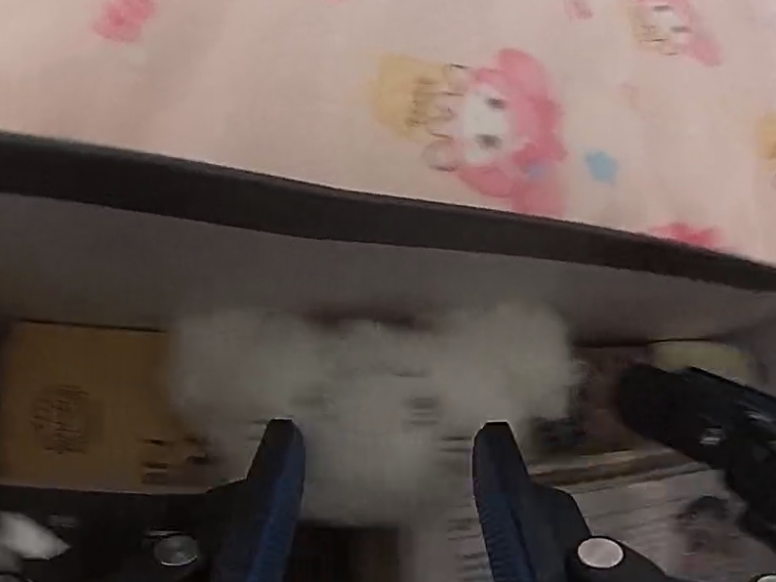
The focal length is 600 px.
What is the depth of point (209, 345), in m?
0.135
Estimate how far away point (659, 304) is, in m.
0.158
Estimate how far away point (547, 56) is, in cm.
26.5
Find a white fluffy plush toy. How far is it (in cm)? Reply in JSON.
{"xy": [388, 405], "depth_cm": 12.9}
